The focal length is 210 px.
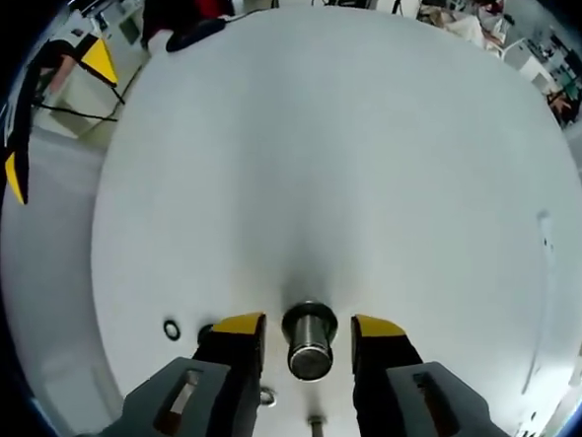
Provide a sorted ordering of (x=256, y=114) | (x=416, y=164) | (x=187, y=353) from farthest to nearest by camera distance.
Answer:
(x=256, y=114), (x=416, y=164), (x=187, y=353)

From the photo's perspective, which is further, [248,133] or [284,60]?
[284,60]

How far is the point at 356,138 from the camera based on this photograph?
162 mm

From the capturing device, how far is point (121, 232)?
0.16m

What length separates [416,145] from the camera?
157 mm

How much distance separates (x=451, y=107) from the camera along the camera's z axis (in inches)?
6.59

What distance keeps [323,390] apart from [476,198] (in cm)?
21.7

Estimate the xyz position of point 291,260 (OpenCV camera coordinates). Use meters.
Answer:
(0.000, 0.029, 0.143)

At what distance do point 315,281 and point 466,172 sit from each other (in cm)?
17.9

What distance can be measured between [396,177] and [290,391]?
0.19 m

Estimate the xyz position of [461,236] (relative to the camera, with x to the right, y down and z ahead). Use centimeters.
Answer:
(14.5, 1.4, 13.6)

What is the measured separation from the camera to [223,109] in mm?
181

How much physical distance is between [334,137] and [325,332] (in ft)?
0.47

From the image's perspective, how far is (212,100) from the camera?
186 millimetres

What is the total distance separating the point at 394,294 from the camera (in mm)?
131

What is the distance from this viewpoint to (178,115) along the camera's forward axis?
18.6 cm

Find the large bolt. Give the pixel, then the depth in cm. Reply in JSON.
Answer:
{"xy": [311, 345], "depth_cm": 7.2}

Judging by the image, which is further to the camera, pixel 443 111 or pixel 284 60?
pixel 284 60
